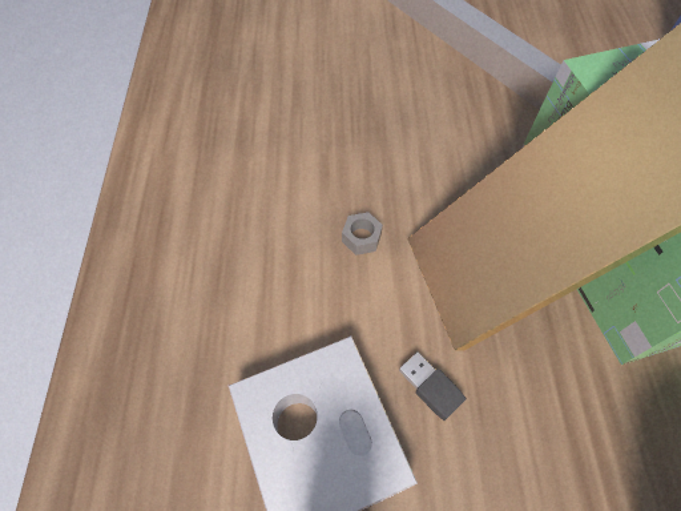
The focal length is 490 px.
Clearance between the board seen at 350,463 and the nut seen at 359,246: 5.2 centimetres
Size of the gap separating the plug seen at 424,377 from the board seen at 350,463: 1.6 centimetres
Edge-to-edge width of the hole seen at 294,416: 1.9 centimetres
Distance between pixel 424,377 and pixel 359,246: 7.4 centimetres
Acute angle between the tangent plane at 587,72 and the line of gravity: 90°
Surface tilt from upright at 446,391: 89°
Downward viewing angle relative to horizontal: 61°
